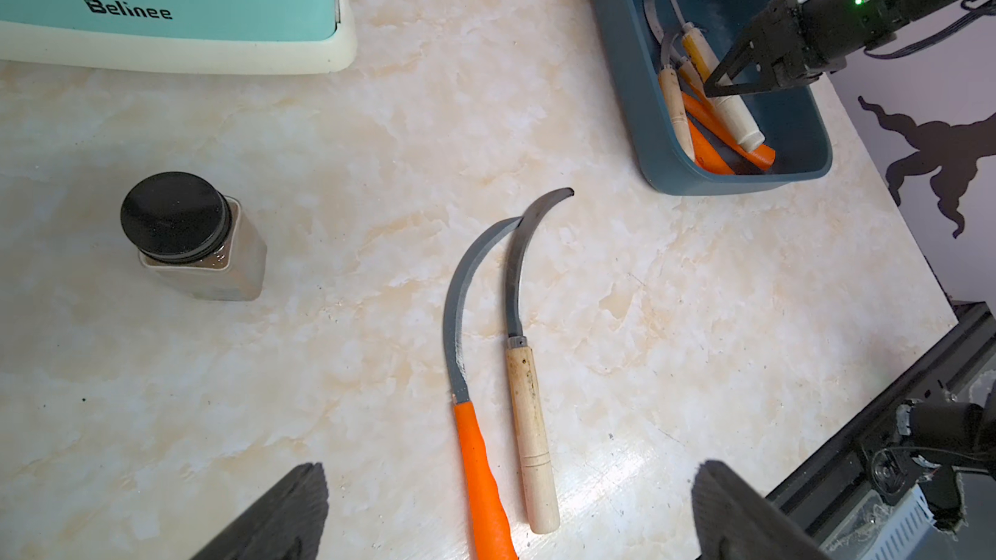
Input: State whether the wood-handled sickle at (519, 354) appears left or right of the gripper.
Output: right
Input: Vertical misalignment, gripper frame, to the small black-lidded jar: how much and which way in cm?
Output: up by 0.8 cm
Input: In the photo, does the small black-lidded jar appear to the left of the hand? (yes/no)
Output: yes
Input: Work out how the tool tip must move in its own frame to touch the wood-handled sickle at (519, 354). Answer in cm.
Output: right by 1.2 cm, down by 12.6 cm, forward by 19.8 cm
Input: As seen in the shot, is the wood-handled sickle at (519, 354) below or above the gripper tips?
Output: above
